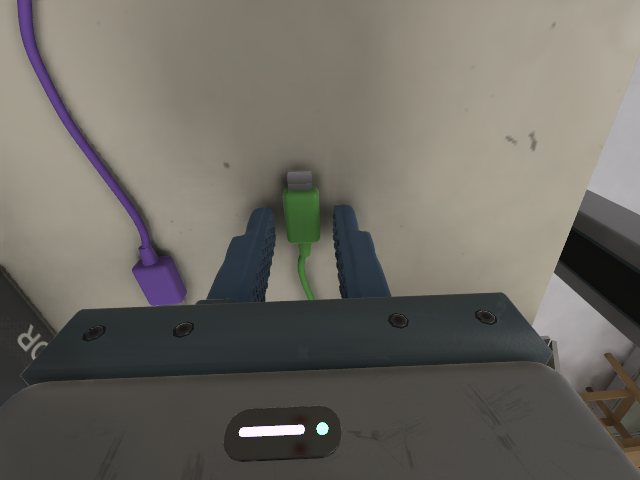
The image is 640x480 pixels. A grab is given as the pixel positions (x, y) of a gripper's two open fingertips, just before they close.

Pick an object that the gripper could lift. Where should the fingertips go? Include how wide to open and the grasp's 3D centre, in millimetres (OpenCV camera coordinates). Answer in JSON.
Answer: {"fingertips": [[261, 247], [355, 225]], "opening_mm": 55, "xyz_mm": [-7, -2, 170]}

